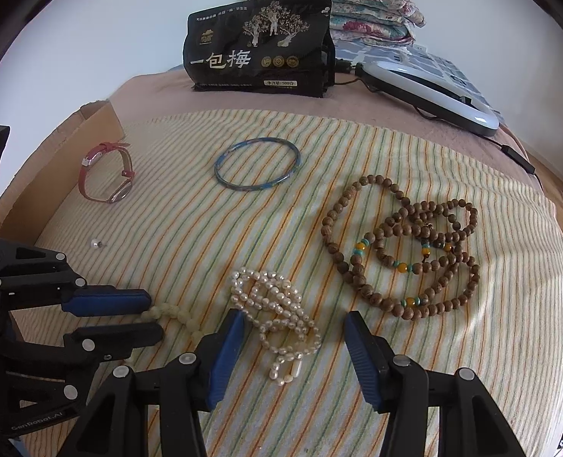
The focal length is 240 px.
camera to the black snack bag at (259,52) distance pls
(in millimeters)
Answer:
Looking through the camera, the black snack bag at (259,52) is about 257 mm away.
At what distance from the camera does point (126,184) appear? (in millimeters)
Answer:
Point (126,184) is at a depth of 192 mm.
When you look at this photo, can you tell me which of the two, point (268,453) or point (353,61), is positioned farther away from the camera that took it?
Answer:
Comparing how far point (268,453) and point (353,61) are from the camera, the farther is point (353,61).
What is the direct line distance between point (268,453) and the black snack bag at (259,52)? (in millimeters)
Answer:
The 3D distance between point (268,453) and the black snack bag at (259,52) comes to 398 mm.
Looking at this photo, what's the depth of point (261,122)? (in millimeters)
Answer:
Measured from the camera, point (261,122) is 228 mm away.
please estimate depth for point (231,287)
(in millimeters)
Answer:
The picture puts point (231,287) at a depth of 125 mm.
